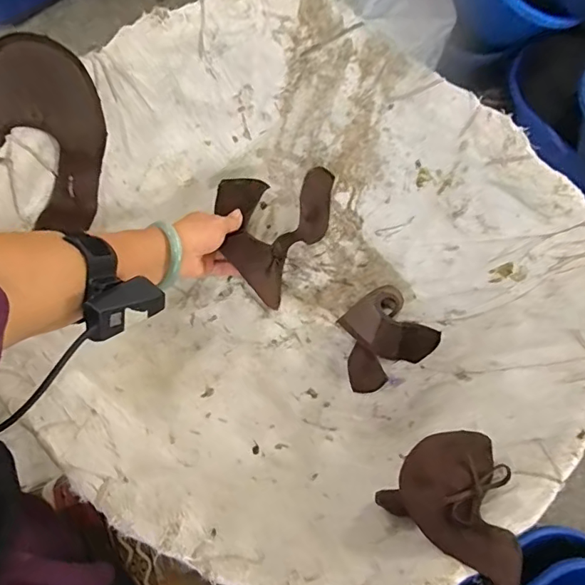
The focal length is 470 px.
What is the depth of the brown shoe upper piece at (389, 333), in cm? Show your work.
Edge pixels: (352, 390), (439, 331)
True size ≈ 12.6 cm
Size in the image = √((439 - 352)² + (390 - 331)²) = 105 px
Distance = focal length · true size / size in the image = 470 · 12.6 / 105 = 56.4 cm
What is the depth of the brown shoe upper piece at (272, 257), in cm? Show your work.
Edge pixels: (325, 168), (271, 309)
True size ≈ 18.2 cm
Size in the image = √((325 - 271)² + (309 - 168)²) = 151 px
Distance = focal length · true size / size in the image = 470 · 18.2 / 151 = 56.6 cm
